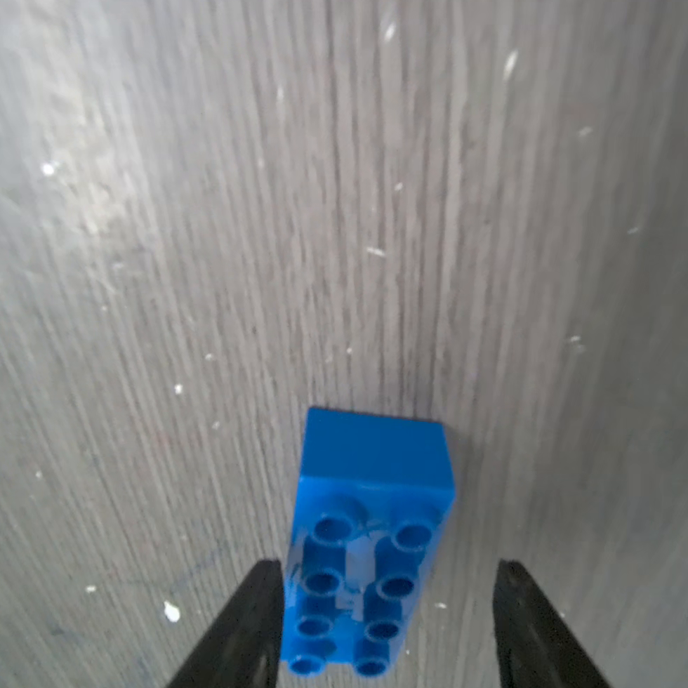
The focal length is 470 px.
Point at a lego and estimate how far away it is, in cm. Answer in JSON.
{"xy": [375, 470], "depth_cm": 9.3}
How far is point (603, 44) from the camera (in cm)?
7.4
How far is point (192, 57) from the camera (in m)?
0.071
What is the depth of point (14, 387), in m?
0.096
